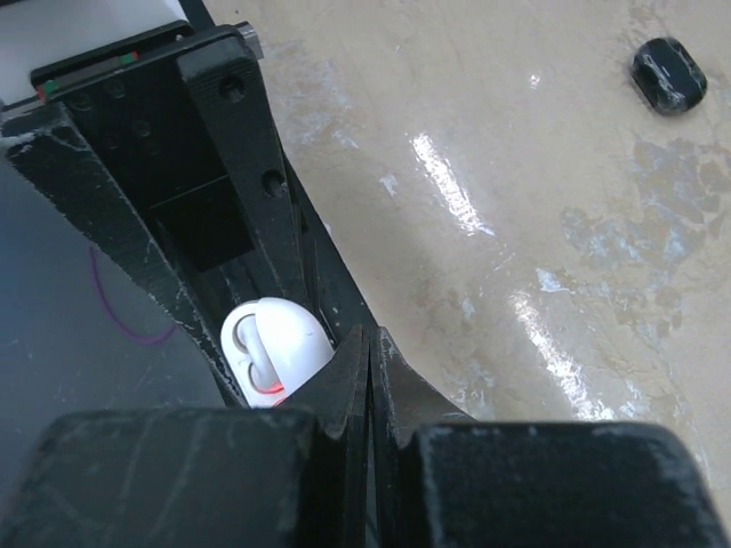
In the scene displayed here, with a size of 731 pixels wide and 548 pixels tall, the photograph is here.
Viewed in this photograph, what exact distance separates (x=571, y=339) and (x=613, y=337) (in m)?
0.032

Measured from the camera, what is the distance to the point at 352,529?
72 millimetres

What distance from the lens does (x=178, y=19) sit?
0.452ft

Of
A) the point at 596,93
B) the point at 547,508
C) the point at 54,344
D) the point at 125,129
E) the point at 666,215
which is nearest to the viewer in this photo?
the point at 547,508

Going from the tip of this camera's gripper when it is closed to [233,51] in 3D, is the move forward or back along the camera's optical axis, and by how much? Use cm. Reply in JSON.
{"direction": "back", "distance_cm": 2.1}

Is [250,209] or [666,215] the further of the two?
[666,215]

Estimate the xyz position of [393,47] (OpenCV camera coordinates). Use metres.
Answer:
(0.018, -0.223, 0.425)

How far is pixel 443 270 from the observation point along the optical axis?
0.383 meters

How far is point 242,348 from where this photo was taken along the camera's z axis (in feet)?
0.505

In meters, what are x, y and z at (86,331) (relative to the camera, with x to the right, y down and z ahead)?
(-0.276, 0.048, 0.425)

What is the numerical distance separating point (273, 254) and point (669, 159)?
36.0 centimetres

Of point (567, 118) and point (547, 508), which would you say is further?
point (567, 118)

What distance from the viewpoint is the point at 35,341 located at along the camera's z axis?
43.2 centimetres

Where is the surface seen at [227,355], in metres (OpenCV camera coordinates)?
(-0.050, 0.025, 0.152)

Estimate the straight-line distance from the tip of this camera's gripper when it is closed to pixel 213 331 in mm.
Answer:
55

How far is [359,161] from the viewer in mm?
412

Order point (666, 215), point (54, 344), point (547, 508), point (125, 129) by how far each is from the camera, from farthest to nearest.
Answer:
point (54, 344), point (666, 215), point (125, 129), point (547, 508)

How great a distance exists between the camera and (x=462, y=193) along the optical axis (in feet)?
1.283

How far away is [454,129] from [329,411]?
36.9cm

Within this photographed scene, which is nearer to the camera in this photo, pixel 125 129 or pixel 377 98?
pixel 125 129

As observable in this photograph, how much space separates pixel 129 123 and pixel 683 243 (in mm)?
388

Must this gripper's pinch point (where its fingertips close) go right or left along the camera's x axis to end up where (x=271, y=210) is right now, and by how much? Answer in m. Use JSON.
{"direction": "left", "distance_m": 0.034}

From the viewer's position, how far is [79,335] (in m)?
0.426

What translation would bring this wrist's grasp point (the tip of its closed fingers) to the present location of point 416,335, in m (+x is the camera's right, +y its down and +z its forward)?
(0.036, 0.028, 0.229)

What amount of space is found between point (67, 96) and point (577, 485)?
15.3 cm

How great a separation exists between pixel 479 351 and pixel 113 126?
302 mm

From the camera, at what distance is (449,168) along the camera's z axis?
397mm
